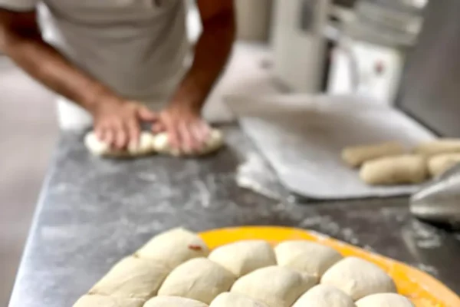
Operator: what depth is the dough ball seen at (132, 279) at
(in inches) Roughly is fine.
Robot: ~37in
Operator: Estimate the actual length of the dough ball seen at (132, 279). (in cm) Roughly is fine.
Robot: ~9cm
